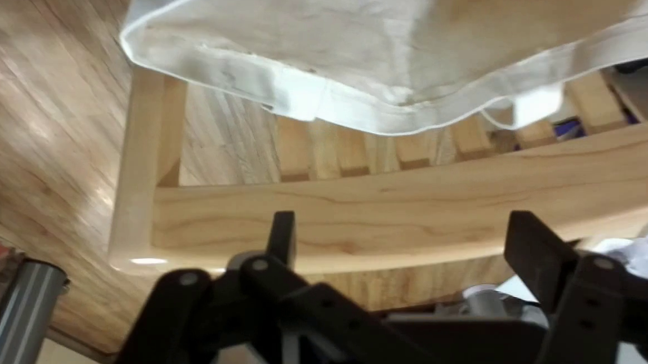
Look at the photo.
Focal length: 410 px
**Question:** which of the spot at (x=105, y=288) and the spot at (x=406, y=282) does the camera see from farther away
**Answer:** The spot at (x=406, y=282).

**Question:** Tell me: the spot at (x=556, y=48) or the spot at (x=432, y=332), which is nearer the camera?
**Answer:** The spot at (x=432, y=332).

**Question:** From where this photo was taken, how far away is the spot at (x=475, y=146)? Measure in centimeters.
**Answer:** 29.4 cm.

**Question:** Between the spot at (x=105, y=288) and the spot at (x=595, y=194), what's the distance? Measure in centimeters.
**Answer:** 255.3 cm.

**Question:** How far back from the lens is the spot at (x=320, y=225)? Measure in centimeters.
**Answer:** 27.5 cm.

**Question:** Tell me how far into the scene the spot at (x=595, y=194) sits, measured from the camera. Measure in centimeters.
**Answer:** 26.1 cm.

